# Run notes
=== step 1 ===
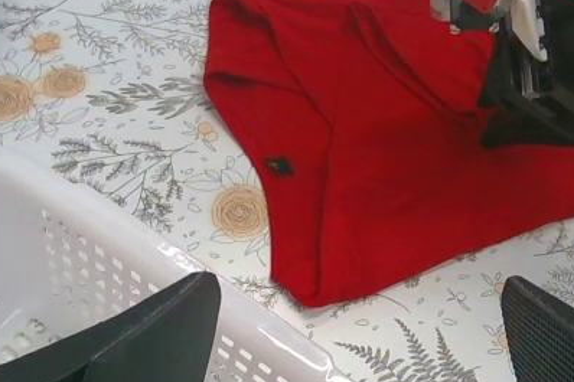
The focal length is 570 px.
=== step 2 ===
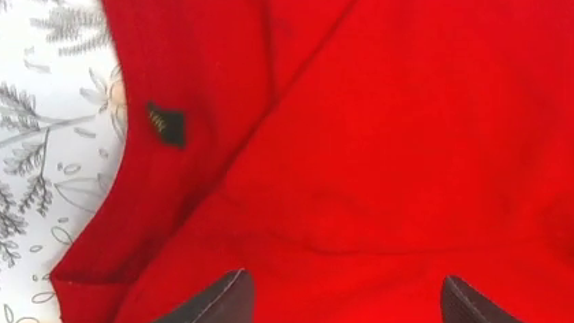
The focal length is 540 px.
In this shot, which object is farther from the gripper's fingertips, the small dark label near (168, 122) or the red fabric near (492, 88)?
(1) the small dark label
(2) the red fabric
(2) the red fabric

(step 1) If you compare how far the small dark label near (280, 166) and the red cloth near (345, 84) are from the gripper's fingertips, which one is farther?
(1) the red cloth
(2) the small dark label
(1) the red cloth

